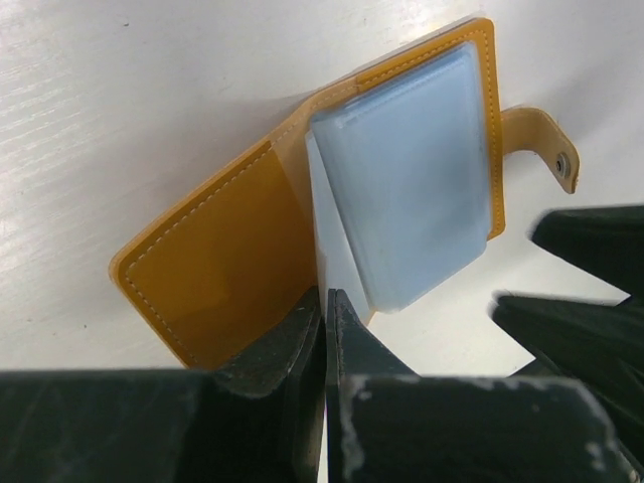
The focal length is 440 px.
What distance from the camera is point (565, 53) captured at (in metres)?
0.186

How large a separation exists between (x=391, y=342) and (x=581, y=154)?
0.463ft

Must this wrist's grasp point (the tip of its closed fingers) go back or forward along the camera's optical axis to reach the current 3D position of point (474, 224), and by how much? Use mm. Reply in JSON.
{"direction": "forward", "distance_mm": 47}

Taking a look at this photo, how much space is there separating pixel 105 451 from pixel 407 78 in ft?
0.482

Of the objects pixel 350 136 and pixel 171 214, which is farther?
pixel 350 136

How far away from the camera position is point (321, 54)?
143 mm

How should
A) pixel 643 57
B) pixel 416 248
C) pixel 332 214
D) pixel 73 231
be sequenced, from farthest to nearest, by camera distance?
pixel 643 57 > pixel 416 248 > pixel 332 214 > pixel 73 231

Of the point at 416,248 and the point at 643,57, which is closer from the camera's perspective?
the point at 416,248

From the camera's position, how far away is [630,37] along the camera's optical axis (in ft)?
0.650

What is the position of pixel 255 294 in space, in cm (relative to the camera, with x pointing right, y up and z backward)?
(-2.1, -1.7, -13.8)

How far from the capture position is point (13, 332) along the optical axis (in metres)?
0.143

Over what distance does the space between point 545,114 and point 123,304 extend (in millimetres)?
182

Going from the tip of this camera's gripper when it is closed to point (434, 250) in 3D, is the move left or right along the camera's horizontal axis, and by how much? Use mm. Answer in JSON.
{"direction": "right", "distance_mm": 46}

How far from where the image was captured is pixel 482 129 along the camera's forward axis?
177 mm

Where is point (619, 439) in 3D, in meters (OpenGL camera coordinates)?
(0.088, -0.059, -0.123)

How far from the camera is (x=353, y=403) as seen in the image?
0.106 ft

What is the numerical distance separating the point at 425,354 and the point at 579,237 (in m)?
0.125

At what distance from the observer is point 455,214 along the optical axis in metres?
0.187

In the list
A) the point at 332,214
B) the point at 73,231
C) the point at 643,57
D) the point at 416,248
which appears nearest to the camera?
the point at 73,231

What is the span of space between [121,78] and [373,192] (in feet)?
0.291

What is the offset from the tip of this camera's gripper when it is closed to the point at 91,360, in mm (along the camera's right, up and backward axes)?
(-86, -25, -11)

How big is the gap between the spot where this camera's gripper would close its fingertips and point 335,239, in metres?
0.025

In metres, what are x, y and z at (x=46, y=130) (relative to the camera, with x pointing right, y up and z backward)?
(-0.075, 0.030, -0.122)

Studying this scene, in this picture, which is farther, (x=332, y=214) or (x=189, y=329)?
(x=332, y=214)

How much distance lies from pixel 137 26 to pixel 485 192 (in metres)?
0.148

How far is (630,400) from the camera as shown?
0.392ft

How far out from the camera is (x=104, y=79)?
0.399ft
